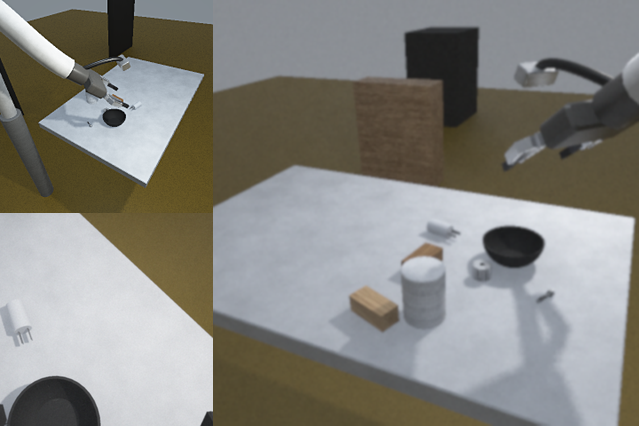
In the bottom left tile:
The left/right displacement of the bowl at 54,412 relative to the tool tip is 0.045 m left.
To be level with the bowl at 54,412, the gripper must still advance 0.091 m.
